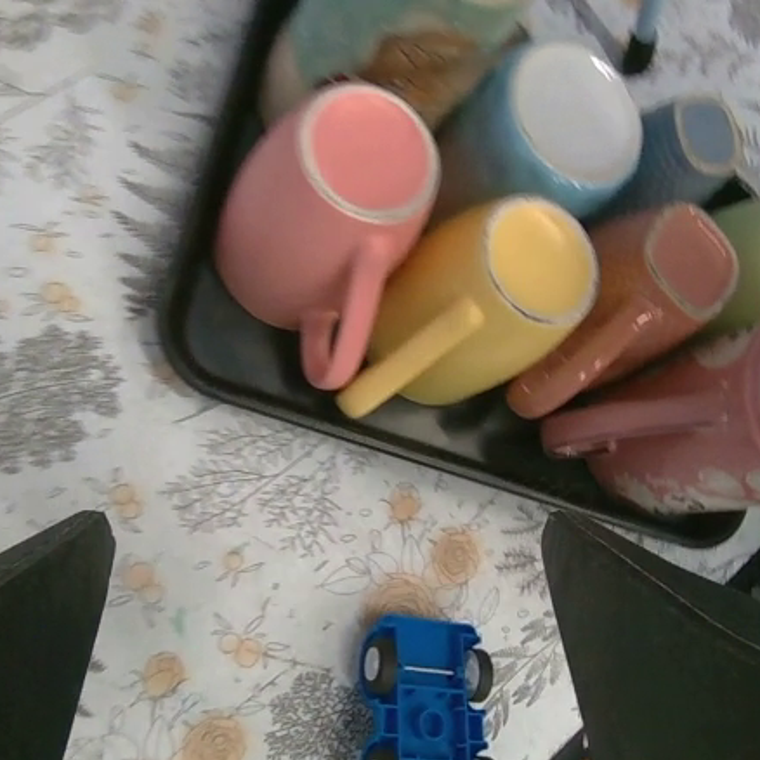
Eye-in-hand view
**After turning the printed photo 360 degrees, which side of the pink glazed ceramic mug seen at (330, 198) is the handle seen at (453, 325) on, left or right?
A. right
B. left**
A

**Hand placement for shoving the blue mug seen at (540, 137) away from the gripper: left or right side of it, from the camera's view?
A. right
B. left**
B

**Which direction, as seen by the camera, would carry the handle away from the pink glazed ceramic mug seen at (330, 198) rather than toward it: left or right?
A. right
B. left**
A

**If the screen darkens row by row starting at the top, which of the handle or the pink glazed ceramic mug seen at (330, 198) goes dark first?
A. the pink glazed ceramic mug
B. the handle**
A

